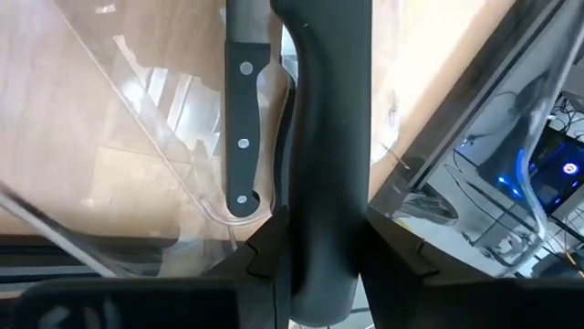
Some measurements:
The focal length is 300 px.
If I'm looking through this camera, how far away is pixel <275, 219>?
0.090 m
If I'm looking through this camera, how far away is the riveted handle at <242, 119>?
0.154 m
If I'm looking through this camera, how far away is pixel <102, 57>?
0.124 m
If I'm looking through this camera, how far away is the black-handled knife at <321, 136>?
0.076 m
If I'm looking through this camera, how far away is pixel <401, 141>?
0.231 m
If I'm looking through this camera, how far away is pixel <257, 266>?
0.063 m
